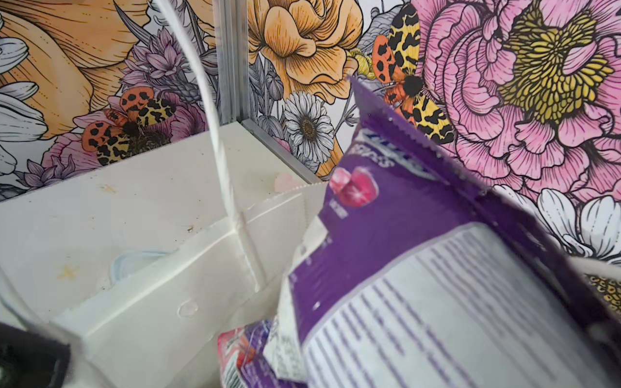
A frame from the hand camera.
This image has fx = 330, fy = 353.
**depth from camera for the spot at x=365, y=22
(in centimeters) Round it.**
42 centimeters

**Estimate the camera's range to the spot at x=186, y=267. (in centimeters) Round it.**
14 centimeters

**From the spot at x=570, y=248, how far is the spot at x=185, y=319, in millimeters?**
380 millimeters

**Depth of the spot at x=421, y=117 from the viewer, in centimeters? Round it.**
41 centimeters

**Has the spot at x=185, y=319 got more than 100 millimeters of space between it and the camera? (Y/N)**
Y

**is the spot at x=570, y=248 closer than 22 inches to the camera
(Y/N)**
Y

